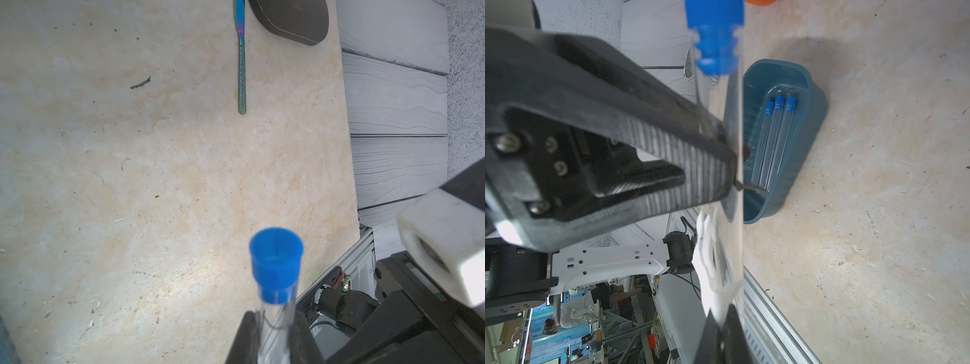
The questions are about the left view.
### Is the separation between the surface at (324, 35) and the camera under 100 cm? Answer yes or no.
yes

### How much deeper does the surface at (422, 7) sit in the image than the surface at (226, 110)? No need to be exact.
The surface at (422, 7) is more remote from the camera than the surface at (226, 110) by 9 cm.

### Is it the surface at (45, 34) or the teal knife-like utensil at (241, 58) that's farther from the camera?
Of the surface at (45, 34) and the teal knife-like utensil at (241, 58), the one sitting further away is the teal knife-like utensil at (241, 58).

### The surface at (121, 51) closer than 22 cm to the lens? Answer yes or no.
no

